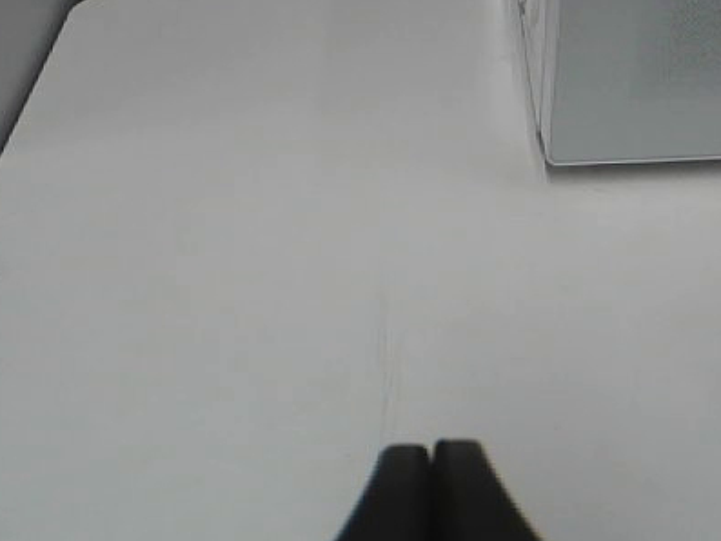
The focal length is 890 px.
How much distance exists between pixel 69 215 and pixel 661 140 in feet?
1.13

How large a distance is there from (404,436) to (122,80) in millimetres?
361

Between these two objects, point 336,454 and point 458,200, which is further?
point 458,200

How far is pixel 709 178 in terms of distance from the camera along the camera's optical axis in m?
0.51

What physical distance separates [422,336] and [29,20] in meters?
0.40

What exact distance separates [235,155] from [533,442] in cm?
27.6

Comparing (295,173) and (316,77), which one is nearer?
(295,173)

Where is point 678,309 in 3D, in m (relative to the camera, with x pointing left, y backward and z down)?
(-0.161, -0.445, 0.020)

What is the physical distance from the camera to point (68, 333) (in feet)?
1.58

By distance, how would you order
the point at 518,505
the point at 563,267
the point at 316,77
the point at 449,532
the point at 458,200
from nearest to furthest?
the point at 449,532, the point at 518,505, the point at 563,267, the point at 458,200, the point at 316,77

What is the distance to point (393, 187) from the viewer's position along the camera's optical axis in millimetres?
535

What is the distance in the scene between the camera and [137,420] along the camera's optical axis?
43.7 centimetres

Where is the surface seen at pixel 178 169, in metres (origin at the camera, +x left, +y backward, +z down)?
(0.111, -0.568, -0.062)

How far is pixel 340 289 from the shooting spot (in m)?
0.48

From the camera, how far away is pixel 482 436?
40.7 centimetres

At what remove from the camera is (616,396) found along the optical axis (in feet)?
1.35

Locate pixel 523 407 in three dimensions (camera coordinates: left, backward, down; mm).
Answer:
(-77, -415, 64)

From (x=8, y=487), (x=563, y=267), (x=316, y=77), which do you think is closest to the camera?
(x=8, y=487)

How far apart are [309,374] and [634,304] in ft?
0.56

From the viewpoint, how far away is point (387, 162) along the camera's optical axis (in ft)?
1.81

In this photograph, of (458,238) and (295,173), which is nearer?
(458,238)

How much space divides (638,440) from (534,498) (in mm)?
56

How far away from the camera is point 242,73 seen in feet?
2.08
